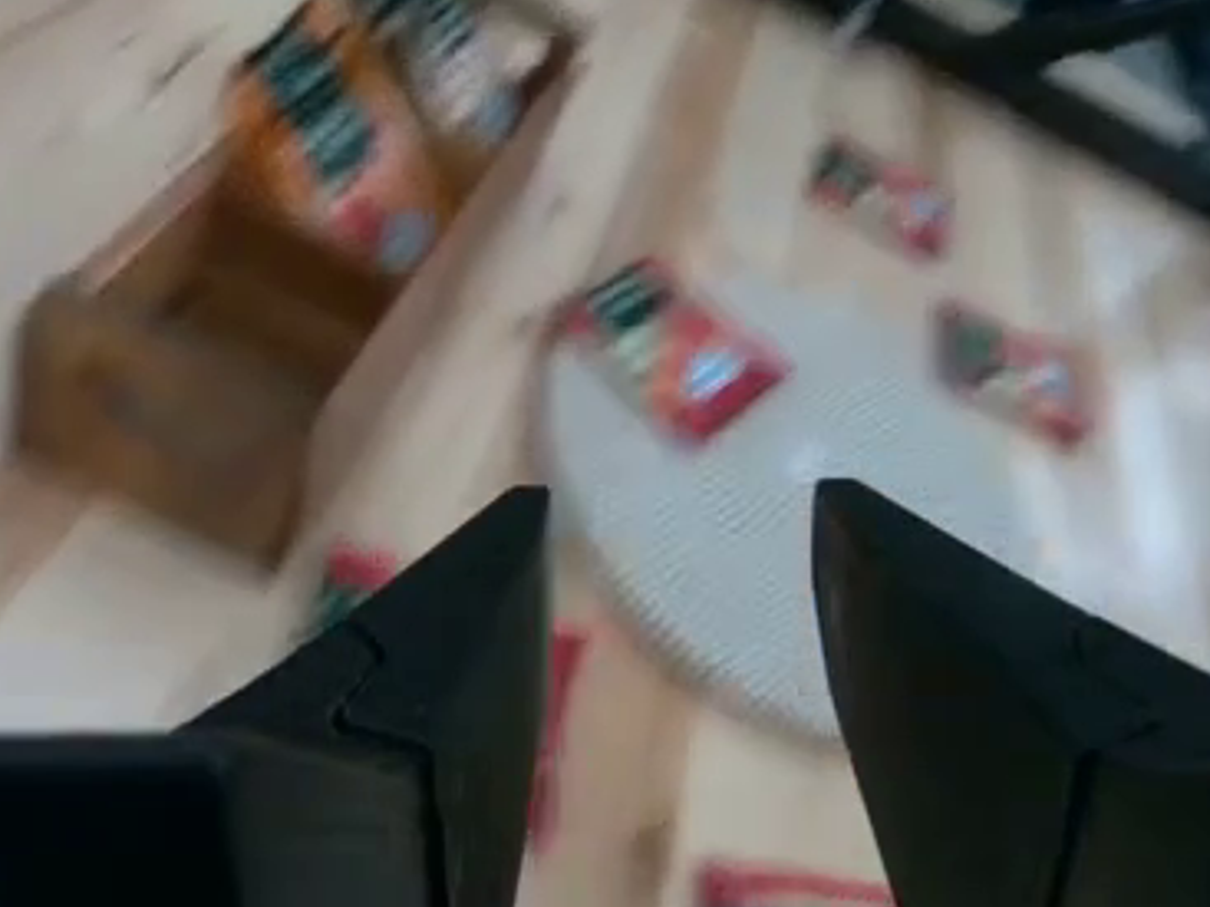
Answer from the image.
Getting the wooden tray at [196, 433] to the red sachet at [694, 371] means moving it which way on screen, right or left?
Right.
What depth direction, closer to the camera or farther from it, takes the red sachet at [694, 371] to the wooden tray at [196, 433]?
Closer.
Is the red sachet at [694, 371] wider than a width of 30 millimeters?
Yes.
